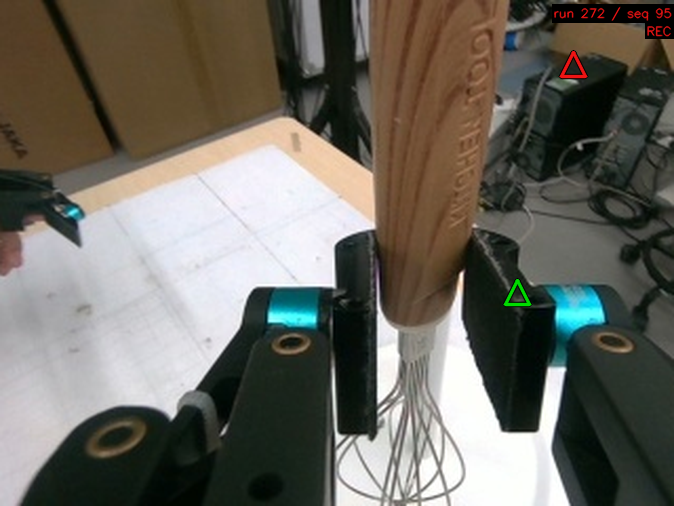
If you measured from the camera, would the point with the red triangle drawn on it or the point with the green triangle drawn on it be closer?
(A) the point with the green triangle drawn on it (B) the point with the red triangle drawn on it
(A) the point with the green triangle drawn on it

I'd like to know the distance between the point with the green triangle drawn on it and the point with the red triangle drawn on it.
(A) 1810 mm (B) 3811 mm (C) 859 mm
(A) 1810 mm

